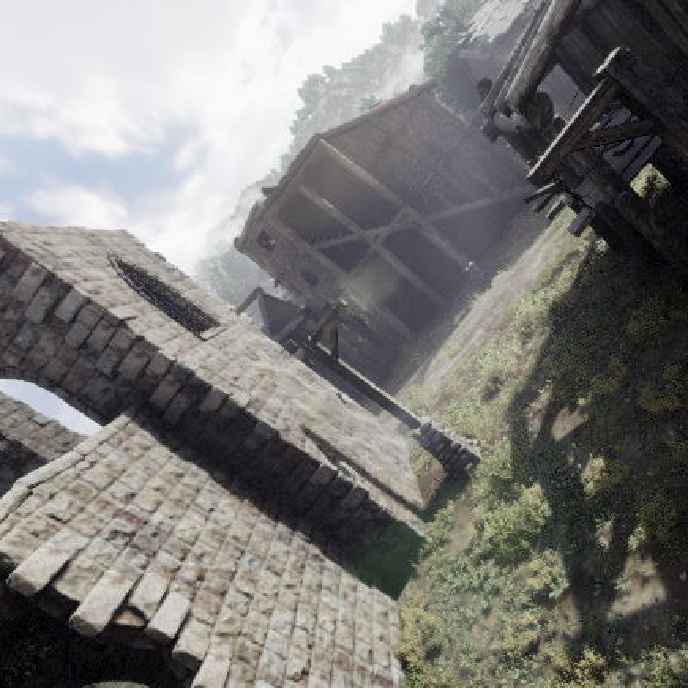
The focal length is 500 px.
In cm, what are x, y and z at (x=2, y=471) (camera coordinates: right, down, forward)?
(-731, 274, 1147)

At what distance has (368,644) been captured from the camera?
29.7 ft

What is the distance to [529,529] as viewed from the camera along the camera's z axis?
895 centimetres

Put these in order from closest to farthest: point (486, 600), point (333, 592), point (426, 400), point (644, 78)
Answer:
point (644, 78), point (486, 600), point (333, 592), point (426, 400)

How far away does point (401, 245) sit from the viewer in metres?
27.6

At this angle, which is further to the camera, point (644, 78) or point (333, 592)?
point (333, 592)

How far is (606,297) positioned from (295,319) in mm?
16982

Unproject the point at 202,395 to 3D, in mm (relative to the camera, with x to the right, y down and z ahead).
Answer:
(-2939, 1081, 10923)

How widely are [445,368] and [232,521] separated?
11.2 metres

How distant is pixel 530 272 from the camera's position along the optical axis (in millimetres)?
18186

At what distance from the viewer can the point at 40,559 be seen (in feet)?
21.2

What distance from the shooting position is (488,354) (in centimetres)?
1548

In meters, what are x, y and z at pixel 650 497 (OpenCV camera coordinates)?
(4.59, 2.29, 7.17)

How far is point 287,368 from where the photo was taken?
1524cm

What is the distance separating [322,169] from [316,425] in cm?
1841

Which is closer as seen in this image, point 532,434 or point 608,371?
point 608,371

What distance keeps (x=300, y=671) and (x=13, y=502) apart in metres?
4.70

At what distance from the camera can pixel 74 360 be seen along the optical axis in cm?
1092

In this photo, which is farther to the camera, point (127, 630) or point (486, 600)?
point (486, 600)

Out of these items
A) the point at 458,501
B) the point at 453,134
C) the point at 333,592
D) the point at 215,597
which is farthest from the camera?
the point at 453,134

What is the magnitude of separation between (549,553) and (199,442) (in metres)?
7.32

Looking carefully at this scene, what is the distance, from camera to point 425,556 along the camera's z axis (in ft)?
36.6

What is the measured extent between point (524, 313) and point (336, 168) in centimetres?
1522
